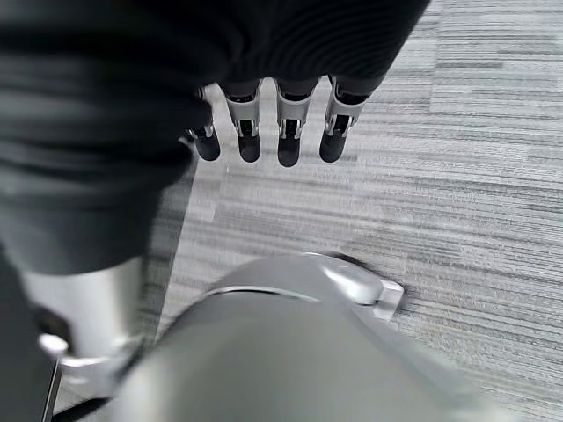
Which has the lower depth value, pixel 465,100 or pixel 232,152?
a: pixel 465,100
b: pixel 232,152

a

Find the distance between pixel 233,228 and the camera.
a: 1.084 m
b: 0.673 m

b

What is the depth value of pixel 250,143?
a: 0.319 m
b: 0.183 m
c: 0.105 m
d: 0.556 m

b

What's the camera's distance to pixel 189,156?
a: 0.046 m
b: 0.142 m
c: 0.081 m

c

